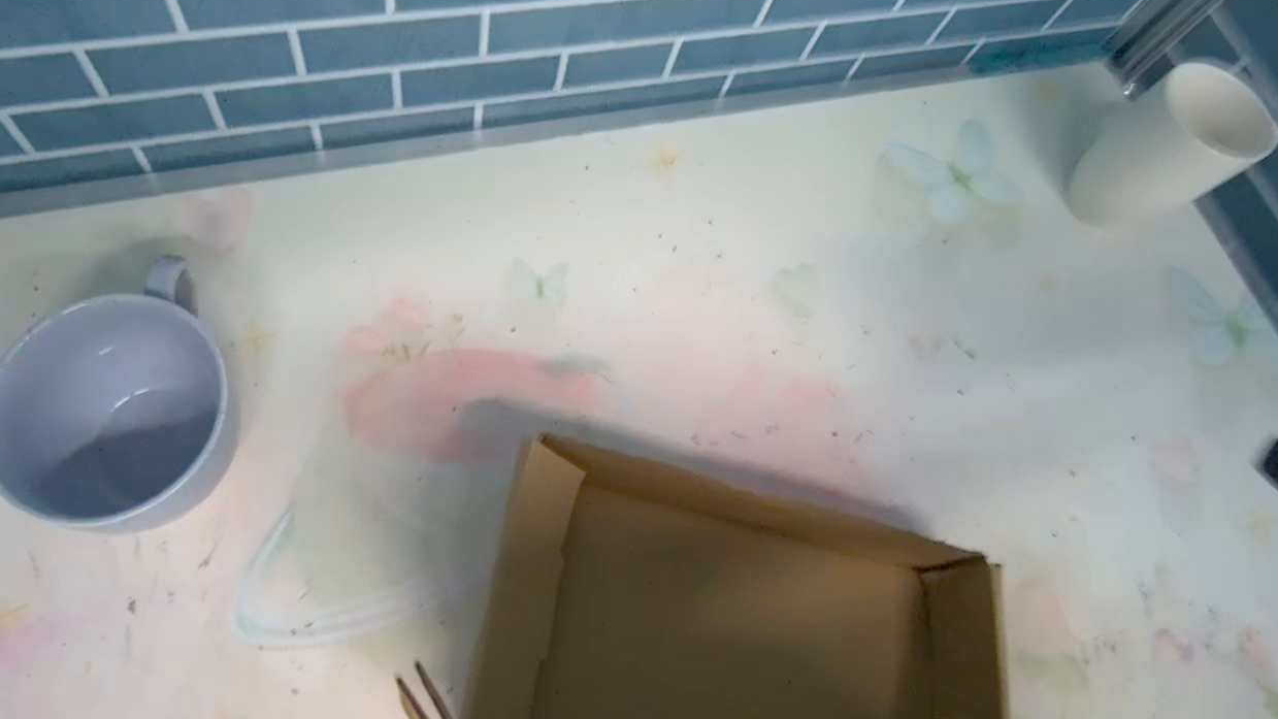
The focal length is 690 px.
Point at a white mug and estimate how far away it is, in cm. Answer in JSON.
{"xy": [1168, 143], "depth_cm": 51.1}
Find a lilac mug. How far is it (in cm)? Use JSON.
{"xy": [102, 413], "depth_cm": 42.8}
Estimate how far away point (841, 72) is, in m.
0.61
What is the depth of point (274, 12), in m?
0.43
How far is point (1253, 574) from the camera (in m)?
0.49
